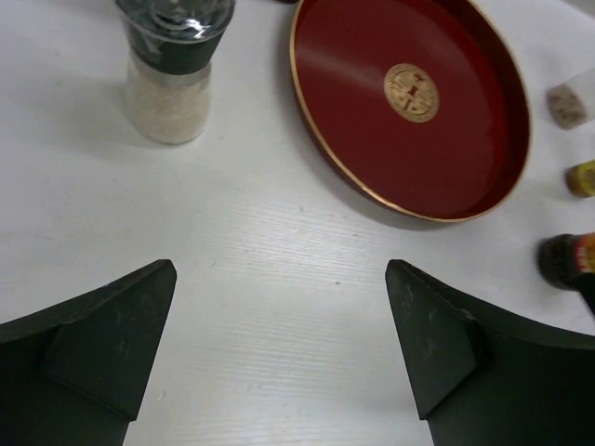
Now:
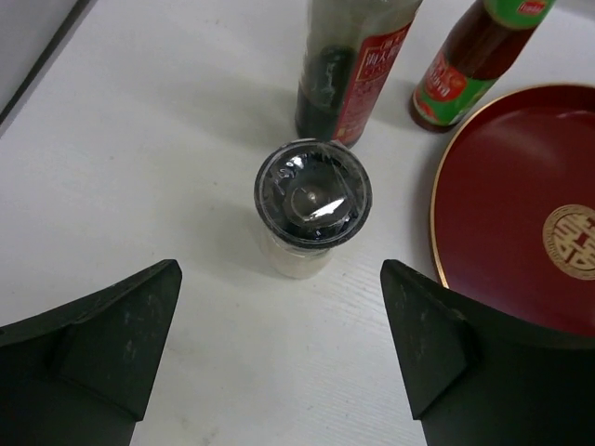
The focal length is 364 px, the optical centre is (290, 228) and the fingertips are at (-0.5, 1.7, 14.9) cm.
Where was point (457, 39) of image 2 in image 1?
out of view
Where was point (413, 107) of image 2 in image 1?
out of view
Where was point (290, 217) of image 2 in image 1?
[157, 22]
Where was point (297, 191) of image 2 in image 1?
out of view
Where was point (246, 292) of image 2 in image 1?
[121, 165]
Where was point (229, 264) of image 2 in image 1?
[94, 139]
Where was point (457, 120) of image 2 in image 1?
out of view
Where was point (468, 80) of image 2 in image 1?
out of view
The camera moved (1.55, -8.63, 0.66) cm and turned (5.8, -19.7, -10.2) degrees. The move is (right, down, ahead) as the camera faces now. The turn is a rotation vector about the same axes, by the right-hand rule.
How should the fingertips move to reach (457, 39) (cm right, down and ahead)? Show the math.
Match in image 1: out of view, so can't triangulate
Depth by eye: about 26.4 cm
Right of the camera: about 12.3 cm
Down from the camera: about -13.9 cm
From the fingertips = (right, down, depth) - fingertips = (12.3, -13.9, 26.4) - (-0.5, 1.7, 14.9) = (12.8, -15.6, 11.5) cm
Is that point where the fingertips would close? no
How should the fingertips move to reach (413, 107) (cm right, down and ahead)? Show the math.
Match in image 1: out of view, so can't triangulate
Depth by eye: about 34.8 cm
Right of the camera = (x - centre x) * depth / focal length = (413 - 290) * 34.8 / 364 = 11.8 cm
Down from the camera = (y - centre y) * depth / focal length = (107 - 228) * 34.8 / 364 = -11.6 cm
From the fingertips = (right, down, depth) - fingertips = (11.8, -11.6, 34.8) - (-0.5, 1.7, 14.9) = (12.3, -13.3, 19.9) cm
Is that point where the fingertips would close? no
